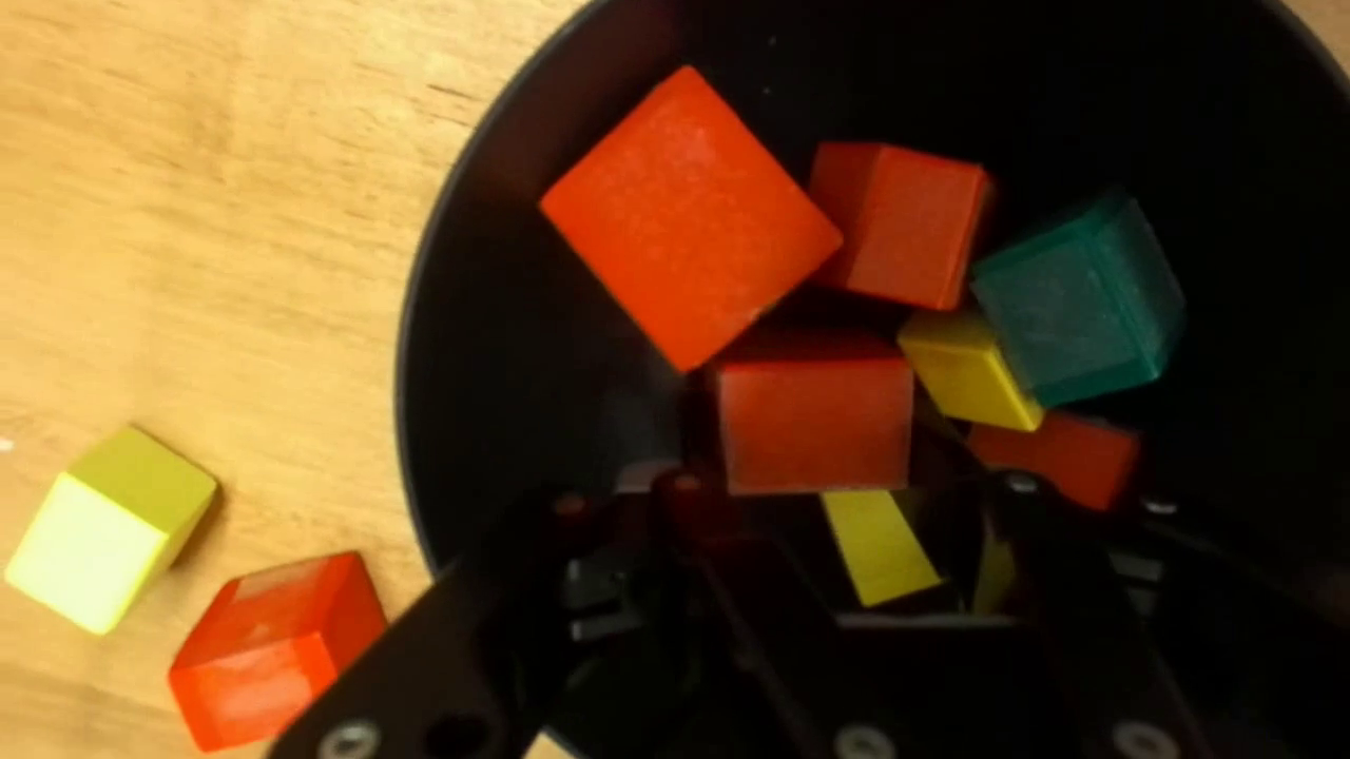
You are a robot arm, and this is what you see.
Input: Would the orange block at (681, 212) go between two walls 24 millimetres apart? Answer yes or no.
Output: no
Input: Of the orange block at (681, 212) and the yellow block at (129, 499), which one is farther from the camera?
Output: the yellow block
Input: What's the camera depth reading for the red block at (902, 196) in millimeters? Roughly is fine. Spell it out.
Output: one hundred fifty-two millimetres
